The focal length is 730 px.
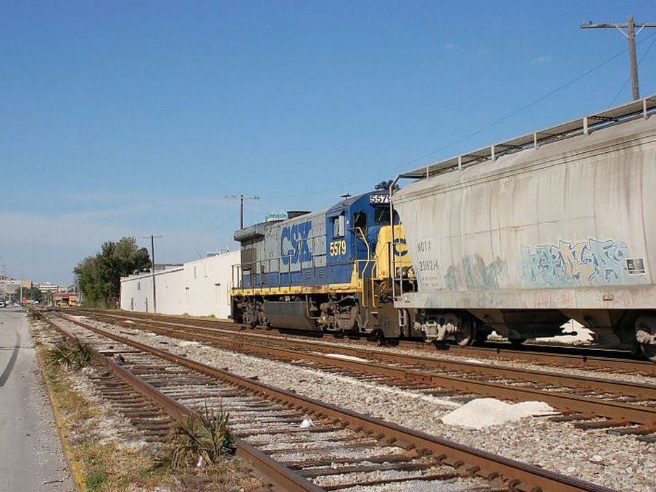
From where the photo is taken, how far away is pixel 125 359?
56.4 feet

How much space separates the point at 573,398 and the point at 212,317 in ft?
149

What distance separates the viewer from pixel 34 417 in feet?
32.0

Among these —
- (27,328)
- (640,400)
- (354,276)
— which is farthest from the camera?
(27,328)

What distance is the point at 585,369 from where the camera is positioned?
12.0 metres

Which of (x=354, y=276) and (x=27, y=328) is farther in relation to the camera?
(x=27, y=328)

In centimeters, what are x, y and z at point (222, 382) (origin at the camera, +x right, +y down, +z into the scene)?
(-178, 232, 1230)

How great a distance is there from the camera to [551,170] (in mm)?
11968

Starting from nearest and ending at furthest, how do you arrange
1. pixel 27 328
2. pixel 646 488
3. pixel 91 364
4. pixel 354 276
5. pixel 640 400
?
pixel 646 488
pixel 640 400
pixel 91 364
pixel 354 276
pixel 27 328

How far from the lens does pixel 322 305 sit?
71.3 feet

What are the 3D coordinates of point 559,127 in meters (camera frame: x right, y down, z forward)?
(3.96, -2.04, 12.57)

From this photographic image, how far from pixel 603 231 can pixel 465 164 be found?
4.47 meters

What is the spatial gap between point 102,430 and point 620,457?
562 centimetres

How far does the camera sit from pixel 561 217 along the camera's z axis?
1174 centimetres

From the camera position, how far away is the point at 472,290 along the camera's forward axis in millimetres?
13993

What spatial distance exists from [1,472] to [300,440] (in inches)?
112

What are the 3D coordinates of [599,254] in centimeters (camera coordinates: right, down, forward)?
(411, 13, 1113)

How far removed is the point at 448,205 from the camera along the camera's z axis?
14.8m

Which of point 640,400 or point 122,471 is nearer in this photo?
point 122,471

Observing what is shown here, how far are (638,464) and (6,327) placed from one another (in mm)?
35248

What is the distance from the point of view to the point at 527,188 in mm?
12479

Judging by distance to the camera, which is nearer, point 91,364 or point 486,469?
point 486,469

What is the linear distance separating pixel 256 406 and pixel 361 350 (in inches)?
264
